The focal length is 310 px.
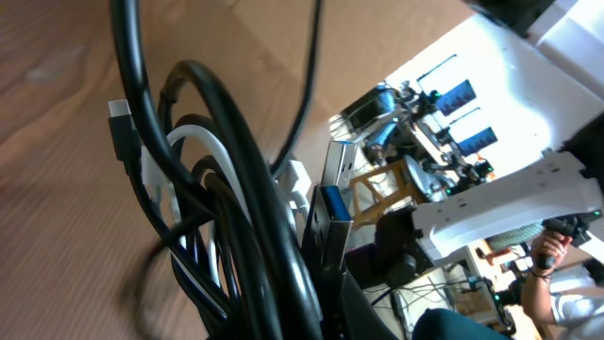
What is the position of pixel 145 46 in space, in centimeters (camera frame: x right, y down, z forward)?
(-22.6, -17.7, 43.4)

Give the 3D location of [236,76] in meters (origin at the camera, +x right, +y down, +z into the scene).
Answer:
(-0.133, -0.186, 0.602)

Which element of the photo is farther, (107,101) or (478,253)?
(478,253)

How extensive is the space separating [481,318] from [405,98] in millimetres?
2034

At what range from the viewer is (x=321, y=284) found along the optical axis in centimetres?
7.9

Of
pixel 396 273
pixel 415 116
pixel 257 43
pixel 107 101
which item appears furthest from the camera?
pixel 415 116

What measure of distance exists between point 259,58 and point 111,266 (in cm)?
59.2

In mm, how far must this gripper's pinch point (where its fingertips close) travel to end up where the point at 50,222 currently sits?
246

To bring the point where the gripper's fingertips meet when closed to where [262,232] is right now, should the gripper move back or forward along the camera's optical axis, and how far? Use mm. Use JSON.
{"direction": "back", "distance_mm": 32}

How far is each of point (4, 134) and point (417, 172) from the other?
2304mm

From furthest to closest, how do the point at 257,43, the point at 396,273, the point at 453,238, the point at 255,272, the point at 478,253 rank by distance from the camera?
the point at 478,253 → the point at 257,43 → the point at 396,273 → the point at 453,238 → the point at 255,272

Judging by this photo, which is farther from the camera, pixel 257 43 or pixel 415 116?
pixel 415 116

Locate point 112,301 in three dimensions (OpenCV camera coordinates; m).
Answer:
(-0.155, 0.106, 0.246)

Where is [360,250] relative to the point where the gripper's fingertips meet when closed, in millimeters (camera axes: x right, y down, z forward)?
(83, 84, 356)

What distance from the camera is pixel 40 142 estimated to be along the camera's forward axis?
262 millimetres

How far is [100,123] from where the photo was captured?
0.32 meters

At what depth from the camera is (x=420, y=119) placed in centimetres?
280.0

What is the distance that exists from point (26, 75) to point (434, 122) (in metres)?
2.98

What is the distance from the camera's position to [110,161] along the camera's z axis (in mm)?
306

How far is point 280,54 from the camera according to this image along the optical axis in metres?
0.82

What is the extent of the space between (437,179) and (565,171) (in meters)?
2.09

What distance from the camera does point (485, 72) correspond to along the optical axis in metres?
3.02

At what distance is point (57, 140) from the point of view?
0.901 ft

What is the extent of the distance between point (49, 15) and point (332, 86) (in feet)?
2.21

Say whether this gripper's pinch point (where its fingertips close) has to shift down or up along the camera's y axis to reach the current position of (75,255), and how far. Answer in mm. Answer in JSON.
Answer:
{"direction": "down", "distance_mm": 34}

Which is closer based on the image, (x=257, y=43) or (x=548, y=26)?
(x=548, y=26)

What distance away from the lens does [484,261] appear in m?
1.80
